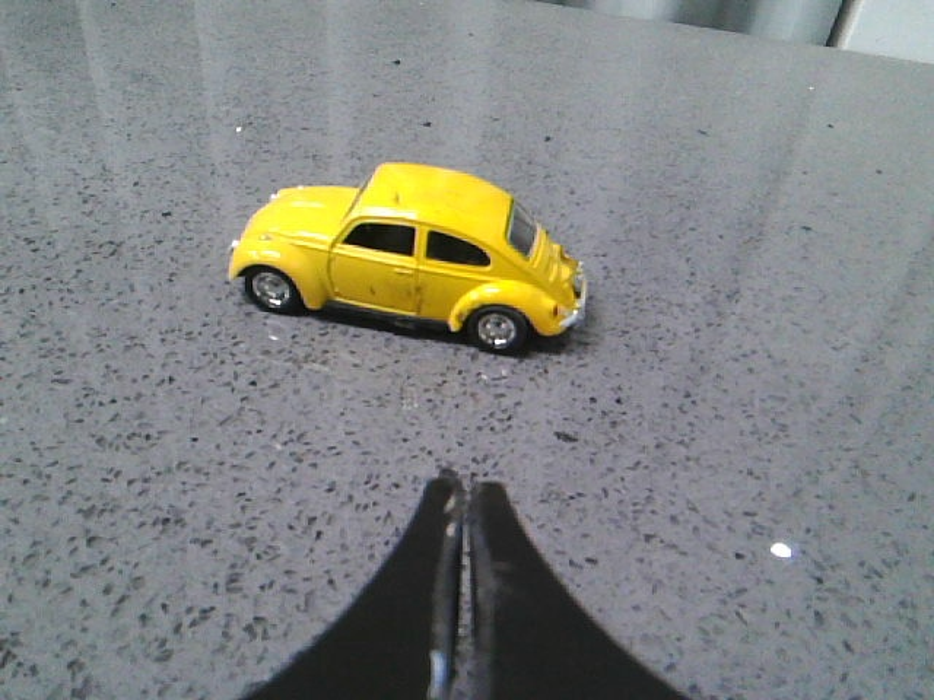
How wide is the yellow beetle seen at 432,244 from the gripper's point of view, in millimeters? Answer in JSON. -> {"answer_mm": 47}
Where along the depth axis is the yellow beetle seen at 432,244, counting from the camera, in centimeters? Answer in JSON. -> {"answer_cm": 20.1}
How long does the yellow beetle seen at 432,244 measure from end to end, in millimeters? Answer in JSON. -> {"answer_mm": 104}
